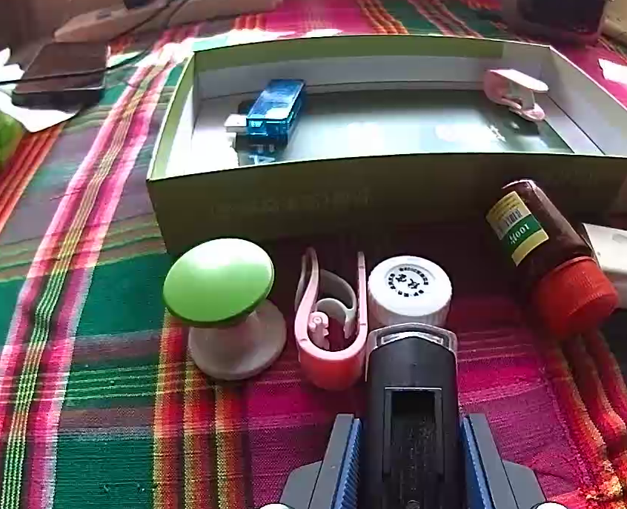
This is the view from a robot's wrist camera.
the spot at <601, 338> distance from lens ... 14.3cm
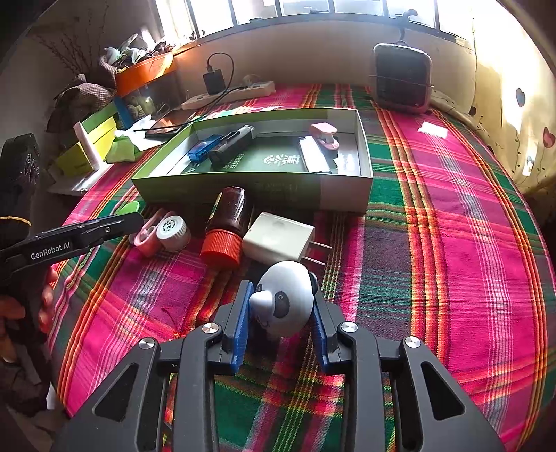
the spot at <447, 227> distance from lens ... 13.9cm
